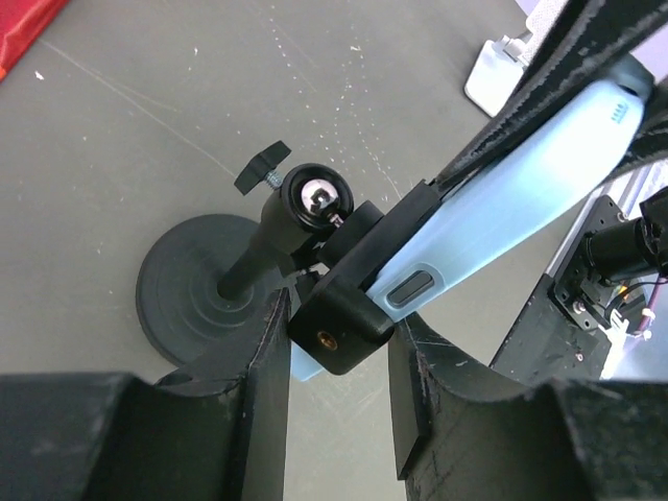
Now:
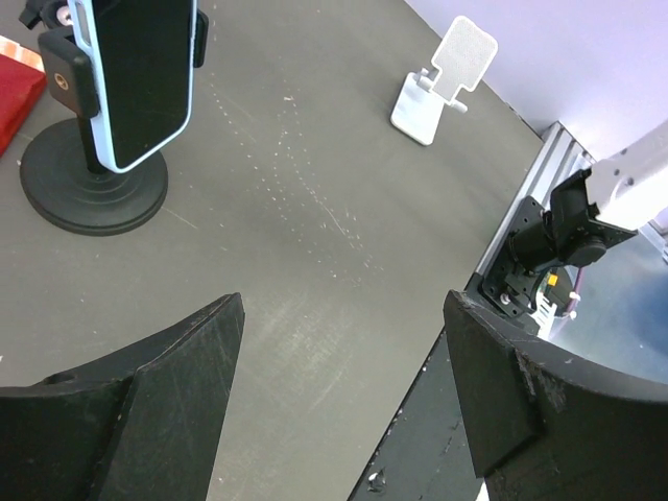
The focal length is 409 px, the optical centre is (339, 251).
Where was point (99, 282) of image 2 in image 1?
[121, 231]
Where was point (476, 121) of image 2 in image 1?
hidden
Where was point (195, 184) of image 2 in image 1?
[244, 130]
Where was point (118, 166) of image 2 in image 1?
moved
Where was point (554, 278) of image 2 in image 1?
[626, 290]
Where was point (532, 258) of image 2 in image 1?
[612, 265]
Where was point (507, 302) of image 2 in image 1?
[581, 311]
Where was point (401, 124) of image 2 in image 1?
[475, 96]
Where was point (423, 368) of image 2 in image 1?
hidden
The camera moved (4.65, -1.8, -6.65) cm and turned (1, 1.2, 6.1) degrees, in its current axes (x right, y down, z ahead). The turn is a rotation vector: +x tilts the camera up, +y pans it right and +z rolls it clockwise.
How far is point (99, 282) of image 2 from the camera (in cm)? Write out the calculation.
Same point in image 1: (121, 231)
Lens distortion: small
Without the rotation = (121, 231) rotated by (-1, -1.2, -6.1) degrees = (109, 262)
Disparity in y = 262 − 282 = -20 px
Pixels from centre = 262 − 251 = 11 px
Depth = (focal length × move down − pixels from centre × move ahead) ÷ disparity = (409 × (-1.8) − 11 × (-6.65)) ÷ (-20) = (-736.2 − (-73.15)) ÷ (-20) = -663.05 ÷ (-20) = 33.2 cm
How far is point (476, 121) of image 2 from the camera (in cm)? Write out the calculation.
Same point in image 1: hidden, so can't triangulate
Estimated depth ≈ 62.5 cm
